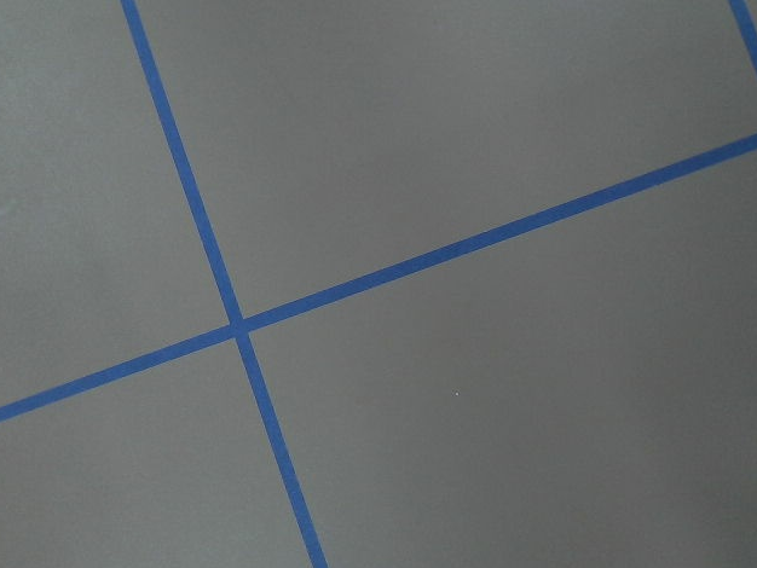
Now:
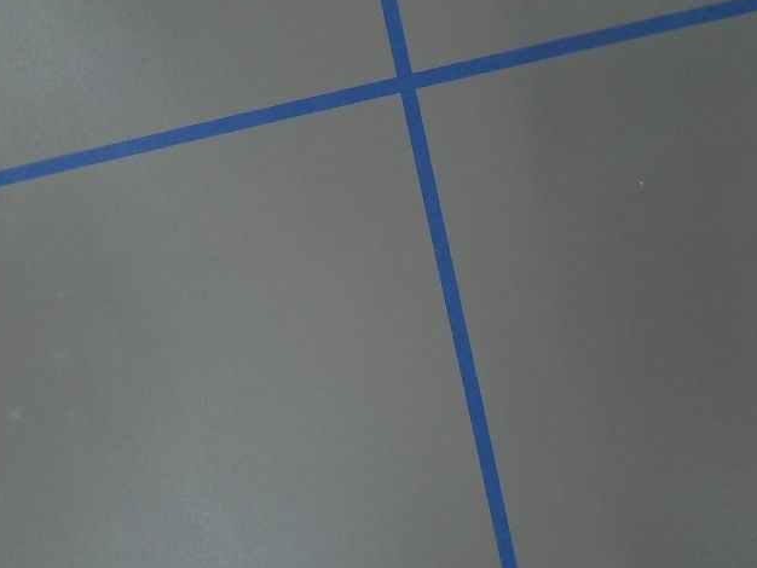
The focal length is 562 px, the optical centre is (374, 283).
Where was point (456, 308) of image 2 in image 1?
[311, 523]
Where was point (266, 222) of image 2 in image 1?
[133, 463]
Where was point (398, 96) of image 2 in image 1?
[233, 340]
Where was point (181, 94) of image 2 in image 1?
[48, 358]
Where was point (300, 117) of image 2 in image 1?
[152, 367]
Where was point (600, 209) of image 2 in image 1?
[427, 418]
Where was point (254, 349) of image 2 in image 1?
out of view
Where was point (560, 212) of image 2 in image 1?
[392, 425]
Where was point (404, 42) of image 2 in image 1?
[234, 292]
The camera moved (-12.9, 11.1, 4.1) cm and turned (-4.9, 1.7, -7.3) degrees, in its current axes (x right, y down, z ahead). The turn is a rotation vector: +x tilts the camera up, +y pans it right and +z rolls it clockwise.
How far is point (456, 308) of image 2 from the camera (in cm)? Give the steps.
Same point in image 1: (311, 523)
Lens distortion: small
Corrected for the turn = (311, 523) rotated by (4.9, -1.7, 7.3) degrees = (270, 459)
Disparity in x = 270 - 456 = -186 px
Pixels from centre = 270 - 374 = -104 px
Depth = (focal length * move right - pixels from centre * move ahead) / disparity = (562 * (-12.9) - (-104) * 4.1) / (-186) = (-7249.8 - (-426.4)) / (-186) = -6823.4 / (-186) = 36.7 cm
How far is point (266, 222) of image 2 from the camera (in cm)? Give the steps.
Same point in image 1: (133, 463)
Lens distortion: small
Corrected for the turn = (133, 463) rotated by (4.9, -1.7, 7.3) degrees = (101, 381)
Disparity in x = 101 - 266 = -165 px
Pixels from centre = 101 - 374 = -273 px
Depth = (focal length * move right - pixels from centre * move ahead) / disparity = (562 * (-12.9) - (-273) * 4.1) / (-165) = (-7249.8 - (-1119.3)) / (-165) = -6130.5 / (-165) = 37.2 cm
